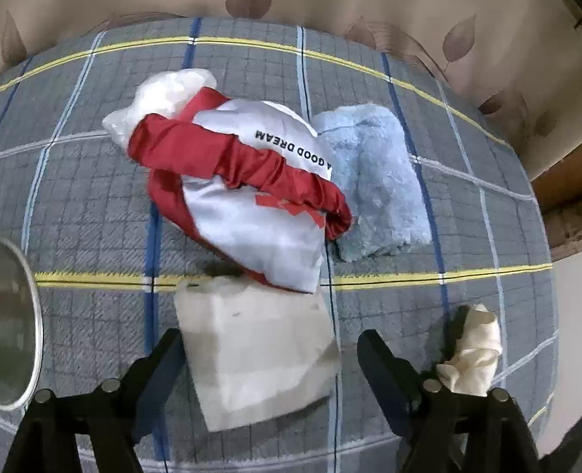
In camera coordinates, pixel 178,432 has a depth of 0.104 m.
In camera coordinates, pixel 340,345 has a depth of 0.147 m.
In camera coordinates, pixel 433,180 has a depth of 0.220 m.
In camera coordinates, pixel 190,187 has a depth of 0.104 m.
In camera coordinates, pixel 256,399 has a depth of 0.101 m.
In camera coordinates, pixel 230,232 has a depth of 0.104 m.
